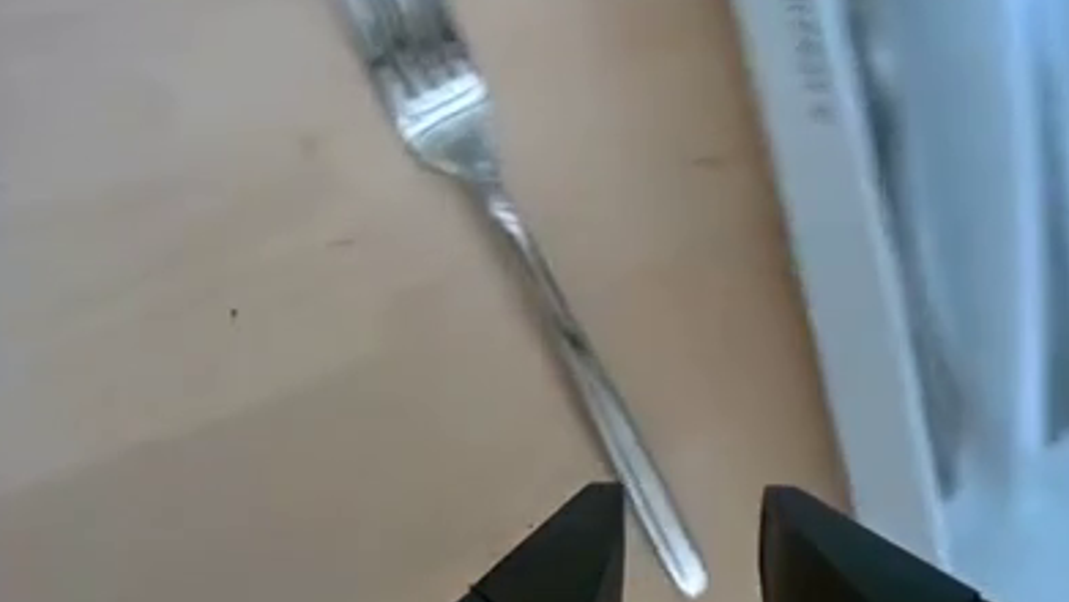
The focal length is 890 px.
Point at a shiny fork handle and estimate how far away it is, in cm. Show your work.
Pixel: (616, 430)
Opposite edges: (491, 183), (698, 594)
Apparent size = sqrt((698 - 491)**2 + (594 - 183)**2) = 460 px
True size ~ 11.6 cm
Depth = focal length * true size / apparent size = 890 * 11.6 / 460 = 22.4 cm
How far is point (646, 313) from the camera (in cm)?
21.6
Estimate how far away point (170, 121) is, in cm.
17.2
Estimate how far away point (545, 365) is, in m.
0.21
